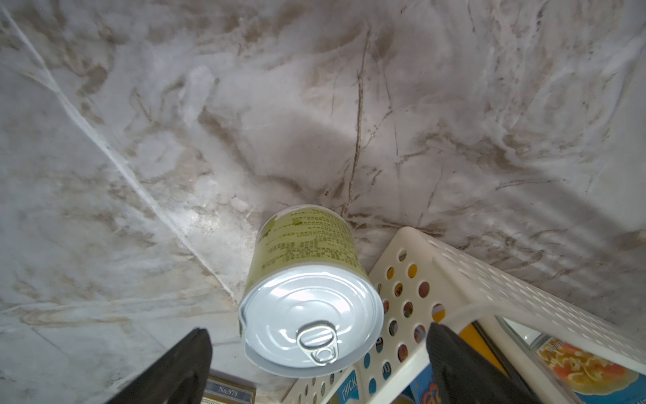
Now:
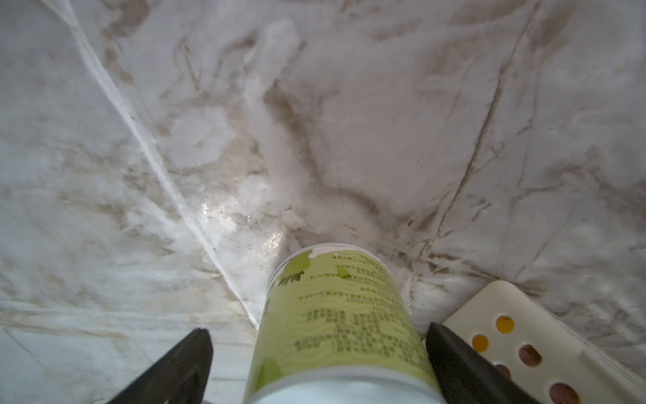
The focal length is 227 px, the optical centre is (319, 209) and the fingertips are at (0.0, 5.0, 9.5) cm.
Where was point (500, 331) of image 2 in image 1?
[400, 261]
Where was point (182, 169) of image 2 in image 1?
[150, 179]
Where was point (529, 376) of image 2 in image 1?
[410, 283]
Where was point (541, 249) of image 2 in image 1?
[430, 198]
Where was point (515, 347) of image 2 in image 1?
[406, 269]
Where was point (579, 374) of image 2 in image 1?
[432, 273]
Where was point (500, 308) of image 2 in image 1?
[401, 246]
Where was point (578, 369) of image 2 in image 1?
[432, 270]
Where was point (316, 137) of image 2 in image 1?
[242, 142]
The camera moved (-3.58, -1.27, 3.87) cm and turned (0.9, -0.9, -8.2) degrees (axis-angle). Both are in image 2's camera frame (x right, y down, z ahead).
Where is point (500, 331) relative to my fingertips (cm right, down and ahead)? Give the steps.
In image 1: (400, 261)
Lens distortion: small
With the camera's turn undone = (400, 261) rotated by (-0.9, 0.9, 8.2) degrees = (396, 276)
Disparity in x = 396 − 500 = -104 px
Pixels from centre = 396 − 319 = 77 px
Depth = (focal length × move right − pixels from centre × move ahead) ÷ disparity = (227 × (-3.58) − 77 × 3.87) ÷ (-104) = (-812.66 − 297.99) ÷ (-104) = -1110.65 ÷ (-104) = 10.7 cm
Right of the camera ≈ 8.6 cm
Down from the camera ≈ 5.3 cm
Offset = (right, down, depth) − fingertips = (8.6, 5.3, 10.7) − (0.0, 5.0, 9.5) = (8.6, 0.3, 1.2) cm
Is that point where the fingertips would close? no
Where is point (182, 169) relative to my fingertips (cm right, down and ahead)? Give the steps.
In image 1: (150, 179)
Lens distortion: small
With the camera's turn undone = (150, 179) rotated by (-0.9, 0.9, 8.2) degrees = (162, 160)
Disparity in x = 162 − 182 = -20 px
Pixels from centre = 162 − 319 = -157 px
Depth = (focal length × move right − pixels from centre × move ahead) ÷ disparity = (227 × (-3.58) − (-157) × 3.87) ÷ (-20) = (-812.66 − (-607.59)) ÷ (-20) = -205.07 ÷ (-20) = 10.3 cm
Right of the camera = (x − centre x) × depth ÷ focal length = (182 − 319) × 10.3 ÷ 227 = -6.2 cm
Down from the camera = (y − centre y) × depth ÷ focal length = (169 − 209) × 10.3 ÷ 227 = -1.8 cm
Offset = (right, down, depth) − fingertips = (-6.2, -1.8, 10.3) − (0.0, 5.0, 9.5) = (-6.2, -6.8, 0.8) cm
Is that point where the fingertips would close? no
